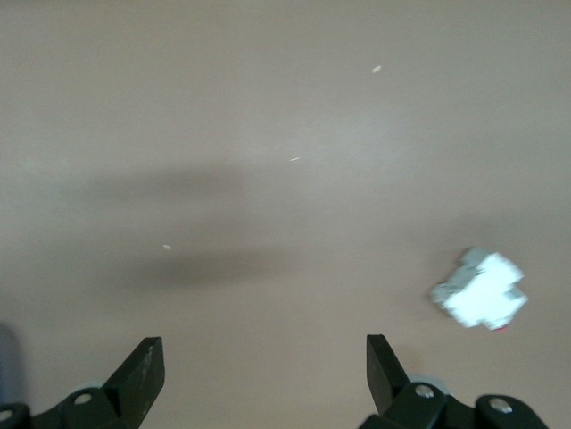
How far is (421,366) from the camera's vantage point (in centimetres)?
41.0

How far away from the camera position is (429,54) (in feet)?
1.197

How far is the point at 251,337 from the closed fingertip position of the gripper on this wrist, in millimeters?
245

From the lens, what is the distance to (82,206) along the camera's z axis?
36.5 centimetres

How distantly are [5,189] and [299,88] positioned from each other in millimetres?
325

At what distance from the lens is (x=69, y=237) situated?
36.8cm

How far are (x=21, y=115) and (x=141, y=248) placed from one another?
180 millimetres

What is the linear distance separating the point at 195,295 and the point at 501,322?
0.336 meters

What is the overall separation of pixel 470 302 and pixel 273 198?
23.8cm

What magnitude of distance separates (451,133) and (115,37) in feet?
1.199

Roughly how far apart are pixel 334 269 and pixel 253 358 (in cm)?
13.9

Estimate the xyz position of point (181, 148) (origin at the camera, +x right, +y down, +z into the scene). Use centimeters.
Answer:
(-11.2, -7.1, 36.3)

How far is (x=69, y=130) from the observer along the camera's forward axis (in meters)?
0.354

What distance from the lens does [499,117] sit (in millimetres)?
377

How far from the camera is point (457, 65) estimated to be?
1.206 ft

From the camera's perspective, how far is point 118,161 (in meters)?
0.361

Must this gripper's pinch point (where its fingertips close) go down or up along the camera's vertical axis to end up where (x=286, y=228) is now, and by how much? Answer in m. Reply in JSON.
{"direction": "up", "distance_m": 0.046}

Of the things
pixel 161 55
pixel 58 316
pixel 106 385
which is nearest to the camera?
pixel 106 385

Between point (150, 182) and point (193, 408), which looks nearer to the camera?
point (150, 182)

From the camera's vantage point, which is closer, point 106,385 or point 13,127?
point 106,385

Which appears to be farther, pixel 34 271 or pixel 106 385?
pixel 34 271

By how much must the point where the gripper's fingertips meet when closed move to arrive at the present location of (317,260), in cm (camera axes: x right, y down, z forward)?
(4.4, -1.0, 22.3)

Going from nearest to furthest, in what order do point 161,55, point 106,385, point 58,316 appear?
point 106,385 < point 161,55 < point 58,316

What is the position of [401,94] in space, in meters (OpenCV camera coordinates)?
(0.123, -0.130, 0.368)

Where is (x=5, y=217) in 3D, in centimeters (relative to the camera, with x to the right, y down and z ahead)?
(-29.8, 0.2, 36.2)

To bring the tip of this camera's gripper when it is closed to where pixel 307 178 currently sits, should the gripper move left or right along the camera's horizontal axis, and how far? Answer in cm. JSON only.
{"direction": "right", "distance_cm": 3.2}

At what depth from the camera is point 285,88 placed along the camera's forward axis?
0.361 m
